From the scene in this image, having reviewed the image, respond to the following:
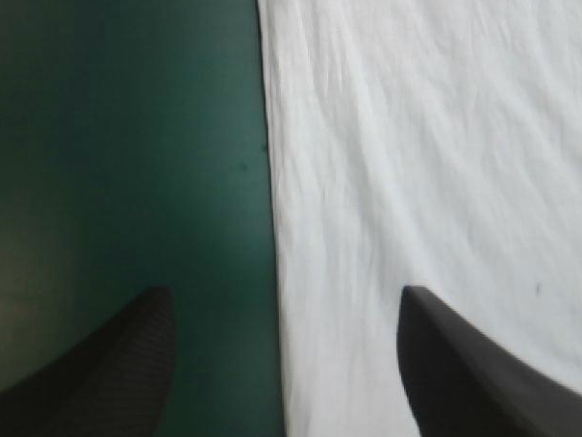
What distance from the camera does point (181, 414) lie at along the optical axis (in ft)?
0.712

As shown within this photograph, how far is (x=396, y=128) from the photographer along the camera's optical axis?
0.229 m

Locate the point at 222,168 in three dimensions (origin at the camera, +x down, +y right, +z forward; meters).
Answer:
(-0.023, -0.032, 0.222)

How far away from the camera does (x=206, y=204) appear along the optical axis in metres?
0.221

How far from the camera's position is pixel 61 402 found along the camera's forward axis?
0.070 m

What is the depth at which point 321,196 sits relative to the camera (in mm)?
222

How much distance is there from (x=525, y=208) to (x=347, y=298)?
4.14 inches

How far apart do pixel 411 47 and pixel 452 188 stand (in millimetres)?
72

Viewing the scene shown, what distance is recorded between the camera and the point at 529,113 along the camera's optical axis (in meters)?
0.247

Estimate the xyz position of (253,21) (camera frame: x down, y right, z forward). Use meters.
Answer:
(-0.095, -0.018, 0.226)

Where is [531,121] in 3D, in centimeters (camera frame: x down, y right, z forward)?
(-5.0, 12.4, 24.7)

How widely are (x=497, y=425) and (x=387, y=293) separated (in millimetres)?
153

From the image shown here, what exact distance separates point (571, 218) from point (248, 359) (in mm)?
178

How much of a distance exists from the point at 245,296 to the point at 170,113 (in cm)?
9.2

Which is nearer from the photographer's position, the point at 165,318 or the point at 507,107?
the point at 165,318

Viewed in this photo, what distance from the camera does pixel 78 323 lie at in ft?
0.692

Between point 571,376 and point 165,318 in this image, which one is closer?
point 165,318

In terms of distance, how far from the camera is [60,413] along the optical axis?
6.7cm

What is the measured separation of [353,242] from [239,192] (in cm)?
5.8

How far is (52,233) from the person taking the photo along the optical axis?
0.688 ft
